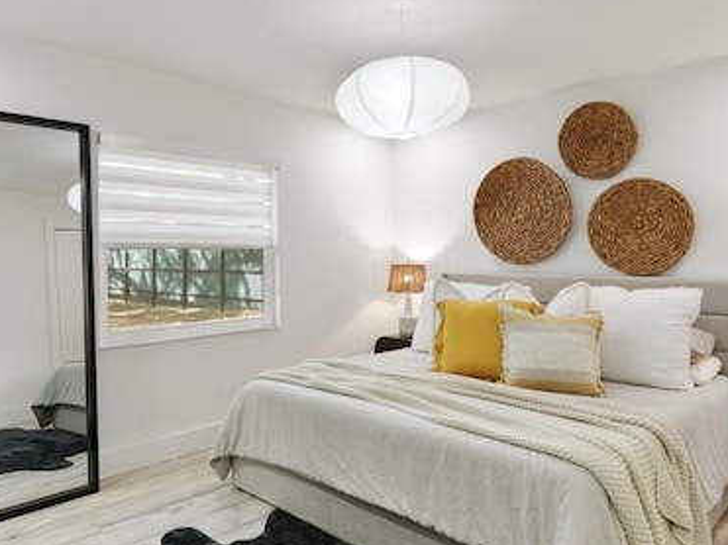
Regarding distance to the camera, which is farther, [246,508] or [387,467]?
[246,508]

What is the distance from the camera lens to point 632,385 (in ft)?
10.1

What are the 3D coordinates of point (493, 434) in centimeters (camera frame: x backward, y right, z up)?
(-215, 46, -58)

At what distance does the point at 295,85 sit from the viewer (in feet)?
12.5

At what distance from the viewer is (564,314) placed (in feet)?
10.7

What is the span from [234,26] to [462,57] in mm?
1307

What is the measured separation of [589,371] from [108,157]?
286 centimetres

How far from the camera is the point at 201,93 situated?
373 cm

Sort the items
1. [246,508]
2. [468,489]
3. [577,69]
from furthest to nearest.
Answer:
[577,69]
[246,508]
[468,489]

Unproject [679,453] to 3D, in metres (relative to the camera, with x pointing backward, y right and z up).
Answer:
(-2.29, 1.19, -0.68)

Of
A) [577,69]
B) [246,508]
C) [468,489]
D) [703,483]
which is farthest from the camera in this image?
[577,69]

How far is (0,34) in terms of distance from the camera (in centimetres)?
284

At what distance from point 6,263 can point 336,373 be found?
179 centimetres

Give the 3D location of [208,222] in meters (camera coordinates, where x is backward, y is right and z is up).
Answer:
(-3.85, -1.05, 0.34)

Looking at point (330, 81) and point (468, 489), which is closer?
point (468, 489)

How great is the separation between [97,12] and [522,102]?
114 inches

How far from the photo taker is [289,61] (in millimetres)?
3336

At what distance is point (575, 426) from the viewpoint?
7.42ft

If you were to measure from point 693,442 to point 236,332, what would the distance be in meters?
2.75

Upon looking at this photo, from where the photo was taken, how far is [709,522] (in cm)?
257

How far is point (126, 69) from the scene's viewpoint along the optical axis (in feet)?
11.0

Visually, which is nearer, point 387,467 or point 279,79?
point 387,467

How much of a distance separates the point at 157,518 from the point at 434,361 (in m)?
1.64
